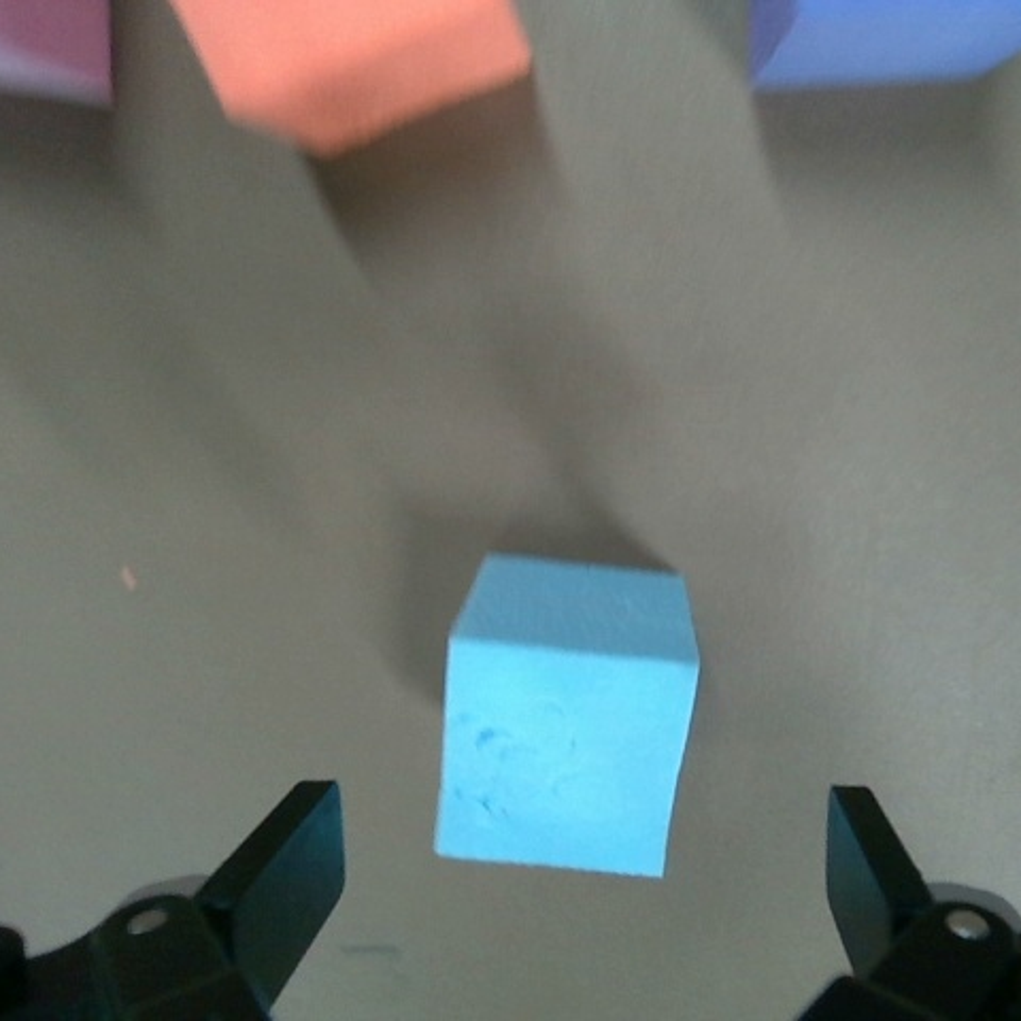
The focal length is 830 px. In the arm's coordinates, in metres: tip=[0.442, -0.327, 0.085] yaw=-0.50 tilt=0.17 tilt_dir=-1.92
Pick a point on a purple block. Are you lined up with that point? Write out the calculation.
Purple block: at (30, 47)
Spot straight below the gripper: (588, 748)
Gap right in the image ≈ -0.118 m
Gap up in the image ≈ 0.159 m
Image right, in the arm's axes = (cos(yaw), sin(yaw)) = (cos(-0.50), sin(-0.50)) = (0.878, -0.479)
Image up, in the arm's axes = (-sin(yaw), cos(yaw)) = (0.479, 0.878)
Move = gap right × image right + gap up × image up = -0.118 × (0.878, -0.479) + 0.159 × (0.479, 0.878) = (-0.027, 0.196) m
Target = tip + move = (0.442, -0.327) + (-0.027, 0.196) = (0.415, -0.131) m
Distance to move = √((-0.027)² + 0.196²) = 0.198 m
Lined up (within 0.02 m)? 0.198 ≥ 0.02, so no
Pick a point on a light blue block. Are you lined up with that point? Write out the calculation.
Light blue block: at (575, 660)
Spot straight below the gripper: (588, 748)
Gap right in the image ≈ -0.002 m
Gap up in the image ≈ 0.023 m
Image right, in the arm's axes = (cos(yaw), sin(yaw)) = (cos(-0.50), sin(-0.50)) = (0.878, -0.479)
Image up, in the arm's axes = (-sin(yaw), cos(yaw)) = (0.479, 0.878)
Move = gap right × image right + gap up × image up = -0.002 × (0.878, -0.479) + 0.023 × (0.479, 0.878) = (0.009, 0.021) m
Target = tip + move = (0.442, -0.327) + (0.009, 0.021) = (0.451, -0.306) m
Distance to move = √(0.009² + 0.021²) = 0.023 m
Lined up (within 0.02 m)? 0.023 ≥ 0.02, so no
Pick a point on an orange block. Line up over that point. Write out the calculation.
Orange block: at (320, 73)
Spot straight below the gripper: (588, 748)
Gap right in the image ≈ -0.046 m
Gap up in the image ≈ 0.146 m
Image right, in the arm's axes = (cos(yaw), sin(yaw)) = (cos(-0.50), sin(-0.50)) = (0.878, -0.479)
Image up, in the arm's axes = (-sin(yaw), cos(yaw)) = (0.479, 0.878)
Move = gap right × image right + gap up × image up = -0.046 × (0.878, -0.479) + 0.146 × (0.479, 0.878) = (0.030, 0.150) m
Target = tip + move = (0.442, -0.327) + (0.030, 0.150) = (0.472, -0.177) m
Distance to move = √(0.030² + 0.150²) = 0.153 m
Lined up already (within 0.02 m)? 0.153 ≥ 0.02, so no
